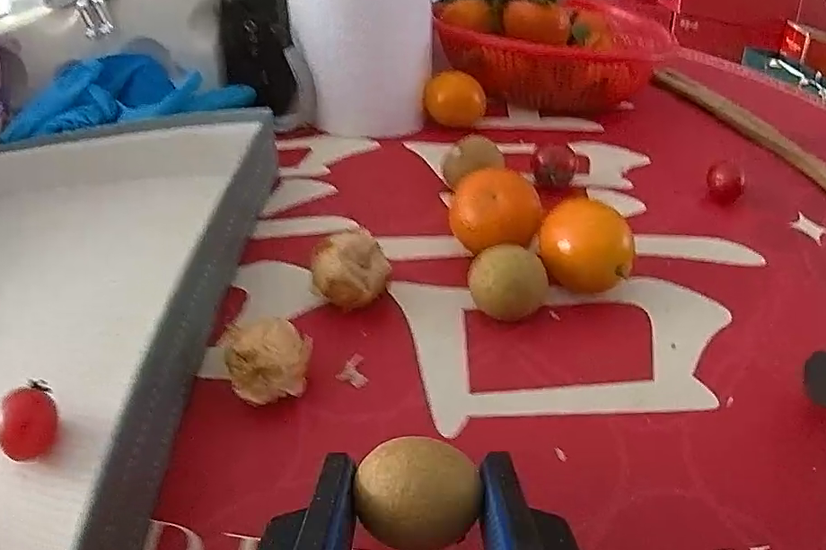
In the camera's frame, what displacement brings the cherry tomato seen at (724, 178) to where the paper towel roll seen at (361, 16) is? Give left/right, up/down and forward/back. Measure in millimeters.
Answer:
Left 183 millimeters / up 81 millimeters / forward 5 millimeters.
To bring the red tomato seen at (26, 422) to the paper towel roll, is the motion to the right or to the left in the image?
Answer:
Right.
Keeping the small brown fruit seen at (505, 275) where it is, which way must the cherry tomato seen at (724, 178) be moved to reach it, right or left?
Answer:
Left.
In the robot's view, is the small brown fruit seen at (505, 275) narrower than 10 millimeters?
Answer:
Nope.
